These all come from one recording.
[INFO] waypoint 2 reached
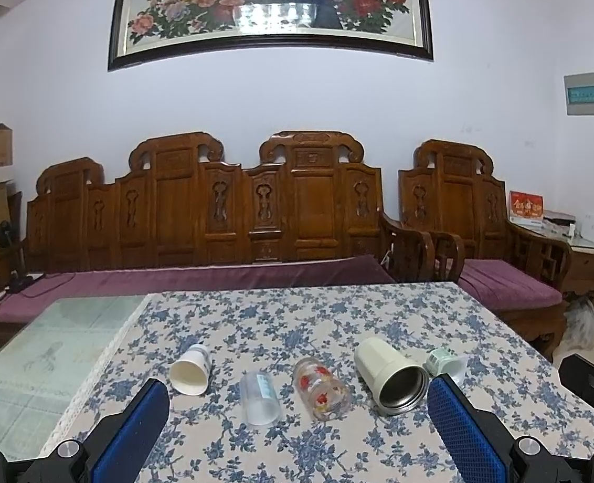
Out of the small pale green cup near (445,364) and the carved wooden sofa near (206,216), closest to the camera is the small pale green cup.
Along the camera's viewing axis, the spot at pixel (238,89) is 152.3 cm out.
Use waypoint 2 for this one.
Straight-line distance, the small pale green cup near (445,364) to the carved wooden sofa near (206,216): 133.7 cm.
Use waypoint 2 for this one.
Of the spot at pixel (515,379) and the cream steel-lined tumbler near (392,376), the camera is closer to the cream steel-lined tumbler near (392,376).
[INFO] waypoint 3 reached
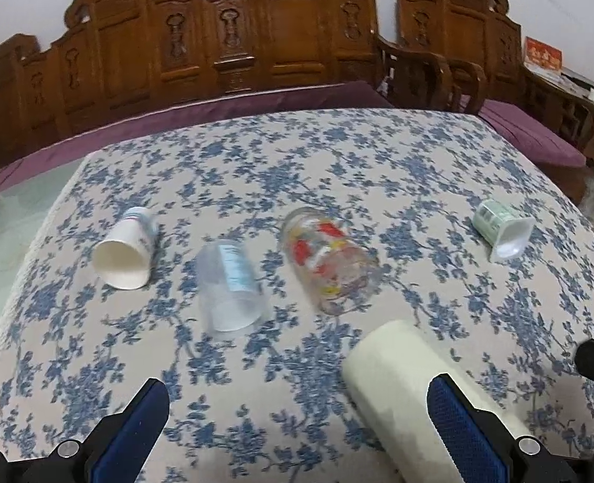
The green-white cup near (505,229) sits 31.7 cm from the camera.
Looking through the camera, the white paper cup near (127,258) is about 31.1 cm away.
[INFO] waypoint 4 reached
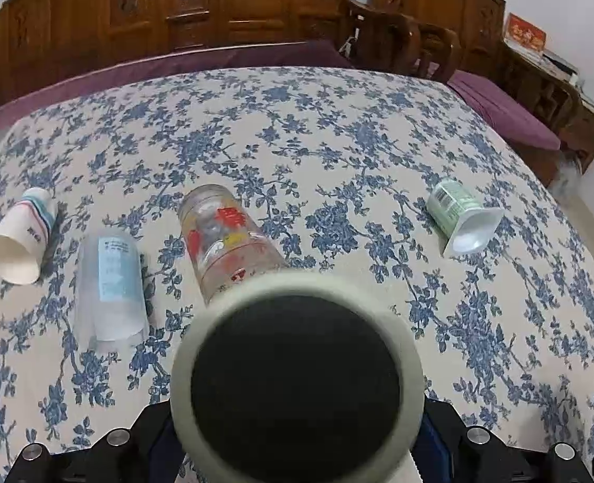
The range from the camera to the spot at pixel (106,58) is 92.7 cm.
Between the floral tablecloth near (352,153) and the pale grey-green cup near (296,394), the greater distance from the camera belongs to the floral tablecloth.
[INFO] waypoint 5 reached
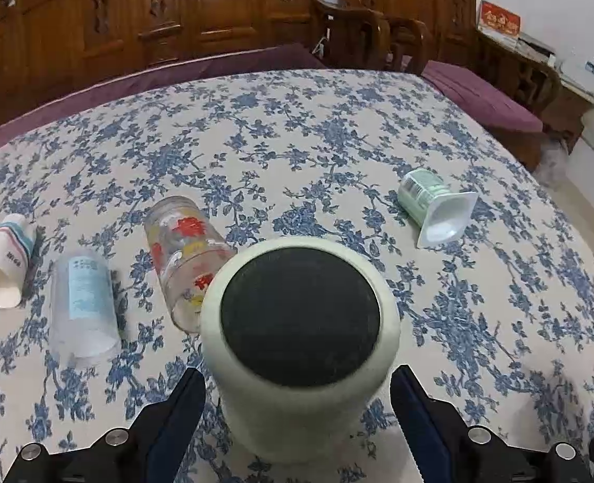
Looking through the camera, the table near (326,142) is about 41.8 cm away.
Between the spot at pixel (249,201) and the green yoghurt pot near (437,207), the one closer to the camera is the green yoghurt pot near (437,207).
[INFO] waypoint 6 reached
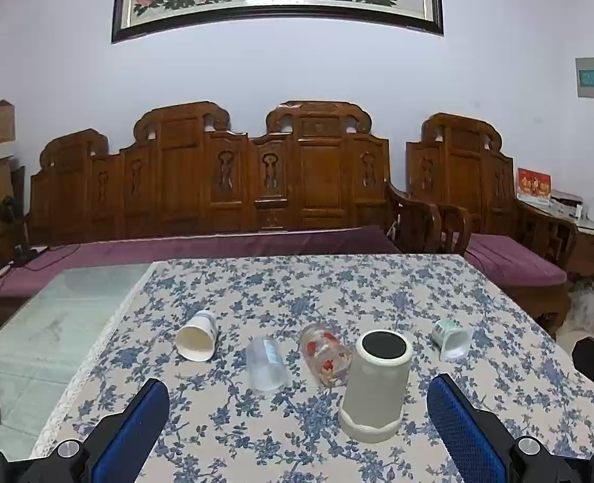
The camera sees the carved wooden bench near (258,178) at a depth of 155.8 cm.
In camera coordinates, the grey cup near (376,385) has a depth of 32.3 cm.
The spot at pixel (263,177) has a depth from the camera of 156.0 cm.
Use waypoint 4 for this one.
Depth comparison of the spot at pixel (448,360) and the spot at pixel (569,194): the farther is the spot at pixel (569,194).
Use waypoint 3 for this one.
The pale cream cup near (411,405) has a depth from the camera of 17.2 cm.
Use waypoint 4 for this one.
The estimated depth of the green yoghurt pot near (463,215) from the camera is 27.0 cm.
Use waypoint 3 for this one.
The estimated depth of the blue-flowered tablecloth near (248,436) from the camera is 21.6 cm.
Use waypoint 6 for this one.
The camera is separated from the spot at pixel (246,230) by 157.7 cm.
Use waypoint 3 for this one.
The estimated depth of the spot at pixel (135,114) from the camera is 118.2 cm.
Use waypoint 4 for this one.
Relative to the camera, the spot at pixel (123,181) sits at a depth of 33.3 cm.
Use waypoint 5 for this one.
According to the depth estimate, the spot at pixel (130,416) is 18.3 cm from the camera.
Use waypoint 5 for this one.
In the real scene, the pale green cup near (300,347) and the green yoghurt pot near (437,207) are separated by 23.3 cm, point to point.
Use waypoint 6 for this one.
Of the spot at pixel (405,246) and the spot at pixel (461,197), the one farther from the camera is the spot at pixel (461,197).
